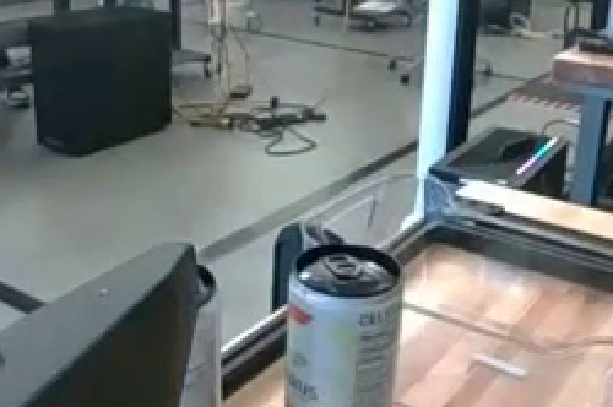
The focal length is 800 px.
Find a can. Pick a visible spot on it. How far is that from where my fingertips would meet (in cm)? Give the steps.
Where the fingertips would meet: pixel (427, 282), depth: about 11.0 cm
Can: pixel (344, 288), depth: about 37.8 cm
Forward = object depth - fingertip depth = 37.8 - 11.0 = 26.8 cm
Right of the fingertips: about -1.4 cm
Down from the fingertips: about 5.0 cm
Total distance = sqrt(forward^2 + right^2 + down^2) = sqrt(26.8^2 + (-1.4)^2 + 5.0^2) = 27.3 cm
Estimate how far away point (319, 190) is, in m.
3.27
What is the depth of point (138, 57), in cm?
362.9
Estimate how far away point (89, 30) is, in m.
3.40
